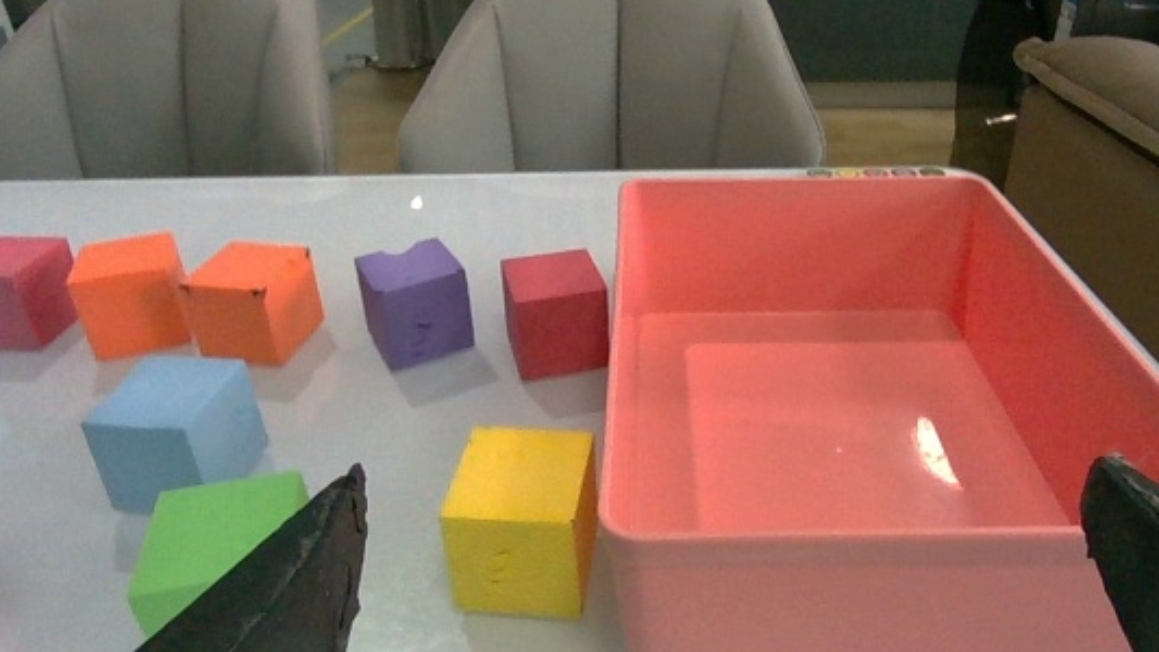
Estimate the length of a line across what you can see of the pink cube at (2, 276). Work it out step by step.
Physical span ~ 7.9 cm
Opposite edges: (2, 237), (2, 348)
Apparent span = 348 - 237 = 111 px
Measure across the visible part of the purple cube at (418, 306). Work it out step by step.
Physical span ~ 7.3 cm
Opposite edges: (405, 254), (431, 359)
Apparent span = sqrt((431 - 405)**2 + (359 - 254)**2) = 108 px
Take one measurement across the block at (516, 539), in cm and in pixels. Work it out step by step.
Physical span ~ 8.5 cm
Opposite edges: (513, 613), (523, 428)
Apparent span = sqrt((523 - 513)**2 + (613 - 428)**2) = 185 px
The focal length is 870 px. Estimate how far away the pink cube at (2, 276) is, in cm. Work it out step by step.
Distance = focal length * physical span / apparent span = 870 * 7.9 / 111 = 61.9 cm
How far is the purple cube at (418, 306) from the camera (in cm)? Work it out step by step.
Distance = focal length * physical span / apparent span = 870 * 7.3 / 108 = 58.8 cm
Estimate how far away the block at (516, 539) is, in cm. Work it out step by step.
Distance = focal length * physical span / apparent span = 870 * 8.5 / 185 = 40.0 cm
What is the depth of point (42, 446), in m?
0.520
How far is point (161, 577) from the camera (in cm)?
34.3
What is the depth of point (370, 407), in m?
0.551
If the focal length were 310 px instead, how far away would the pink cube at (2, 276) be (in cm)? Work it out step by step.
Distance = focal length * physical span / apparent span = 310 * 7.9 / 111 = 22.1 cm
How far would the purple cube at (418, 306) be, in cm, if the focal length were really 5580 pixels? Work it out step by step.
Distance = focal length * physical span / apparent span = 5580 * 7.3 / 108 = 377.2 cm
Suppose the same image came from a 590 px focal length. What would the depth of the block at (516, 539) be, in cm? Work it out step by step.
Distance = focal length * physical span / apparent span = 590 * 8.5 / 185 = 27.1 cm
